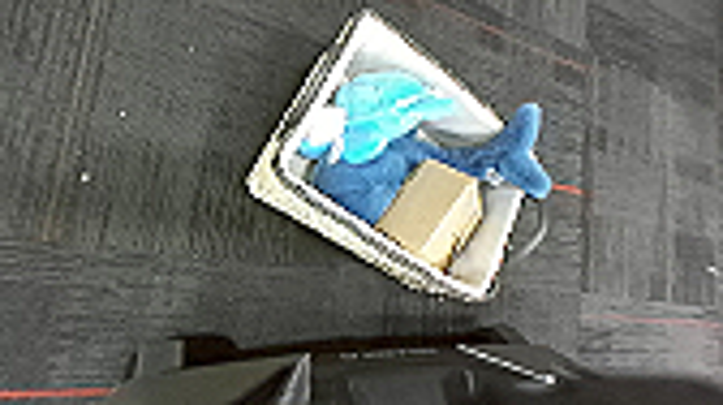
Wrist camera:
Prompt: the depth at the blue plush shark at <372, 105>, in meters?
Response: Roughly 0.549 m.

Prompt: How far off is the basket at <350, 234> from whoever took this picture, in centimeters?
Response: I'd say 57.6 cm.

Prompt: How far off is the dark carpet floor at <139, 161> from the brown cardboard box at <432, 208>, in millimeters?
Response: Approximately 436 mm.

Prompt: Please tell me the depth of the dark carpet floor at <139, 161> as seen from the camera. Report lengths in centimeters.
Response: Estimated at 57.0 cm.

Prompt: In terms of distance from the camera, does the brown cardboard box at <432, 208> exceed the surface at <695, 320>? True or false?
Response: false

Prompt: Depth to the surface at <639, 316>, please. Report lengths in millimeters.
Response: It's about 1017 mm away.

